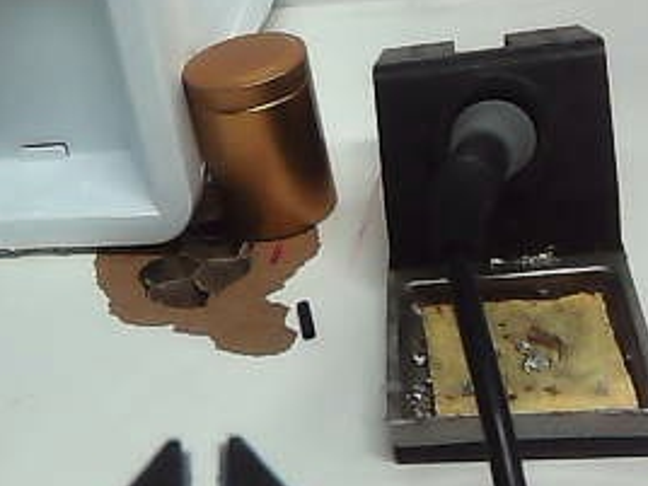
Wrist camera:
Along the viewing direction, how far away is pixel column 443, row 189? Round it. Depth: 24 cm.
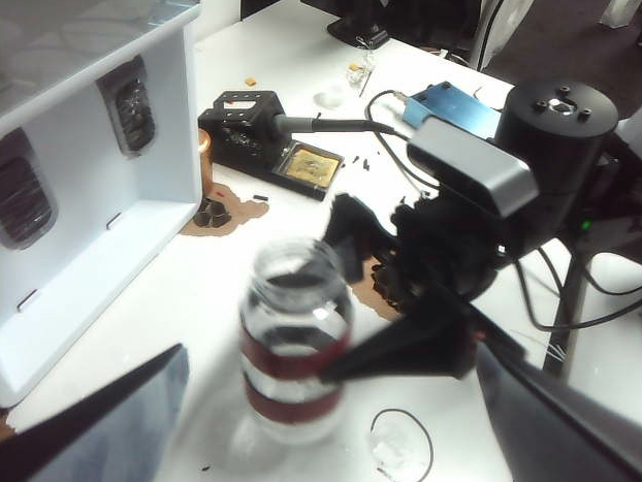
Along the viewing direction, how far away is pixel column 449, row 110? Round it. Depth: 60 cm.
